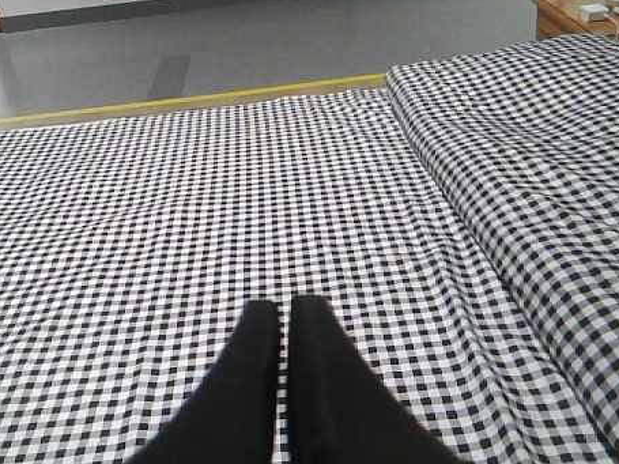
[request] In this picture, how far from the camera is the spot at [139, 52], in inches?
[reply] Depth: 143.7 in.
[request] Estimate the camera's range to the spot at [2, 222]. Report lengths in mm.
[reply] Roughly 1089 mm.
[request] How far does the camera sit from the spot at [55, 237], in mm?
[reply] Depth: 1036 mm.
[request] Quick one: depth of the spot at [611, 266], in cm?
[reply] Approximately 72.7 cm.
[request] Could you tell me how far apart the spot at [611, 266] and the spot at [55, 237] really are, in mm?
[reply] I'd say 774 mm.
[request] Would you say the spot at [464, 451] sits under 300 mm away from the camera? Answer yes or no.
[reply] No
